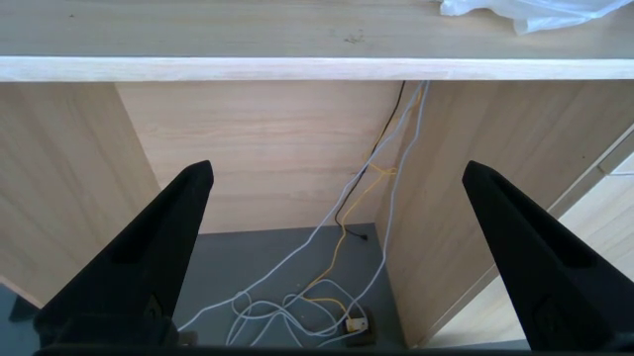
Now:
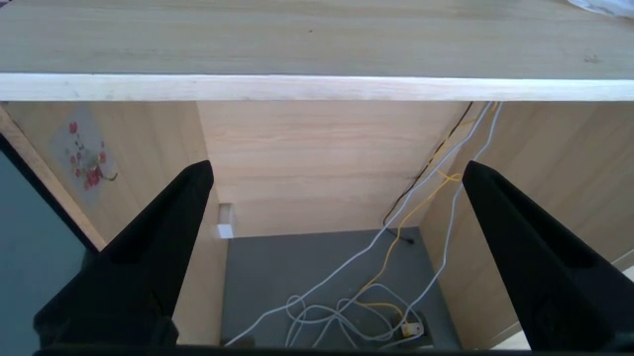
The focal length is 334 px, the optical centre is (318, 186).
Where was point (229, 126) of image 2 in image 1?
[158, 122]
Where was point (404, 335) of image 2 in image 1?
[348, 330]
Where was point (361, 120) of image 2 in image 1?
[290, 115]
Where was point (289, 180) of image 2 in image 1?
[231, 176]
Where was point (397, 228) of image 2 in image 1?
[352, 225]
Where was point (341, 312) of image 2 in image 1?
[286, 308]
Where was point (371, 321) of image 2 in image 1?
[316, 316]
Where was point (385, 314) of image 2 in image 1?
[331, 310]
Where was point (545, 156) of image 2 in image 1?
[458, 148]
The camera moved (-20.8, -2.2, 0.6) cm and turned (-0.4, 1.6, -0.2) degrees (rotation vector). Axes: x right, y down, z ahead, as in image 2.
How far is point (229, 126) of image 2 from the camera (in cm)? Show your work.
Match in image 1: (158, 122)
Lens distortion: small
Without the rotation = (158, 122) rotated by (0.4, -1.6, 0.2) degrees = (146, 118)
Disparity in x = 146 - 229 = -83 px
Pixels from centre = 146 - 318 = -172 px
Depth = (focal length * move right - pixels from centre * move ahead) / disparity = (334 * (-20.8) - (-172) * 0.6) / (-83) = (-6947.2 - (-103.2)) / (-83) = -6844 / (-83) = 82.5 cm
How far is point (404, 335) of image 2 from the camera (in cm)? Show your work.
Match in image 1: (348, 330)
Lens distortion: small
Without the rotation = (348, 330) rotated by (0.4, -1.6, 0.2) degrees = (338, 327)
Disparity in x = 338 - 404 = -66 px
Pixels from centre = 338 - 318 = 20 px
Depth = (focal length * move right - pixels from centre * move ahead) / disparity = (334 * (-20.8) - 20 * 0.6) / (-66) = (-6947.2 - 12) / (-66) = -6959.2 / (-66) = 105.4 cm
